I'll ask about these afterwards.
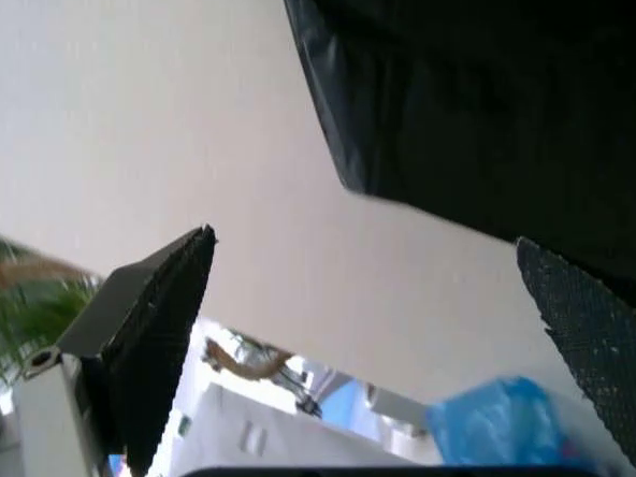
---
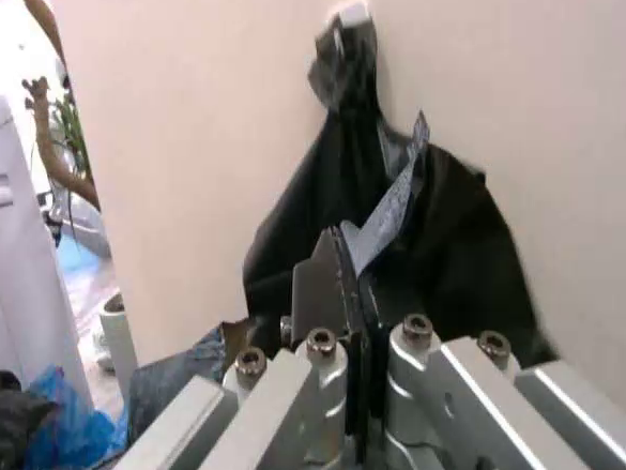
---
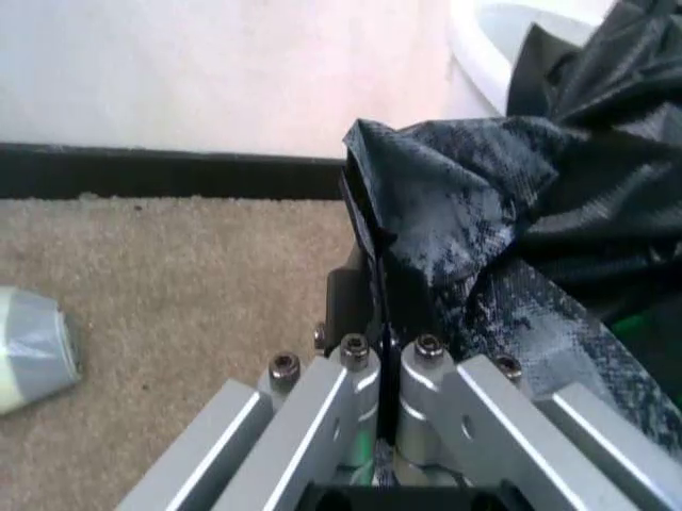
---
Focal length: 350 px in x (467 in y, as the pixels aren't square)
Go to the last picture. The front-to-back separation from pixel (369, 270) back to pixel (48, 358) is 14 cm.
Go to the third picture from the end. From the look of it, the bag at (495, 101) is 25 cm from the camera.
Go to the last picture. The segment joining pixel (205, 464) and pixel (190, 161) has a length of 41 cm.
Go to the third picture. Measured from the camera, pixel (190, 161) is 43 cm away.
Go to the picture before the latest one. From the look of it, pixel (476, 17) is 33 cm from the camera.
